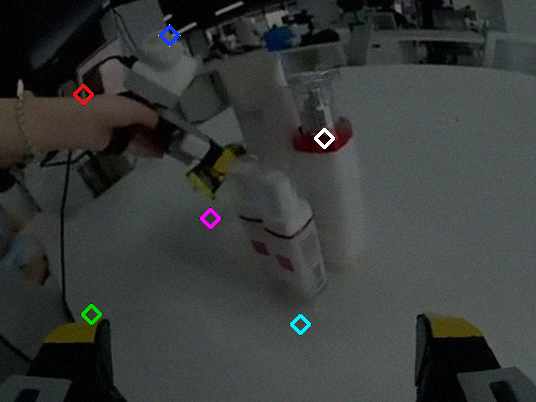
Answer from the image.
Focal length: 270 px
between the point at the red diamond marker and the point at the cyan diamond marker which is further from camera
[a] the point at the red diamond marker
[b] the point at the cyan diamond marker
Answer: a
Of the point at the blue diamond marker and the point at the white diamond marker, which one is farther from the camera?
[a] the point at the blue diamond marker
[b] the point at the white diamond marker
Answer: a
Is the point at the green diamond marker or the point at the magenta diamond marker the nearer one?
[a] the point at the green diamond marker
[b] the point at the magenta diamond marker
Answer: a
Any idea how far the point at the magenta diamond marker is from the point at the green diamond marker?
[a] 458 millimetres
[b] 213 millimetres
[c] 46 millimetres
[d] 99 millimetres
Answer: b
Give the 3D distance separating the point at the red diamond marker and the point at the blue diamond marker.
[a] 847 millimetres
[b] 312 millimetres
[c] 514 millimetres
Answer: a
